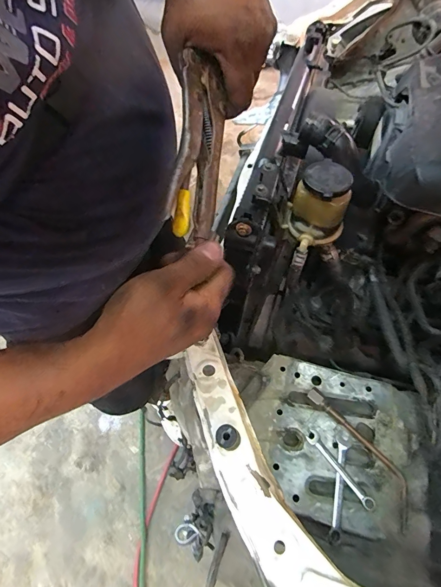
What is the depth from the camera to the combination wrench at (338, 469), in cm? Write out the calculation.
Opposite edges: (308, 433), (373, 508)
Real size across the view ~ 14.8 cm
Apparent size = sqrt((373 - 308)**2 + (508 - 433)**2) = 99 px
Focal length ~ 340 px
Depth = focal length * real size / apparent size = 340 * 14.8 / 99 = 50.8 cm
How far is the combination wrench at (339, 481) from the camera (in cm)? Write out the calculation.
Opposite edges: (343, 431), (335, 544)
Real size across the view ~ 16.5 cm
Apparent size = sqrt((343 - 335)**2 + (544 - 431)**2) = 113 px
Depth = focal length * real size / apparent size = 340 * 16.5 / 113 = 49.6 cm
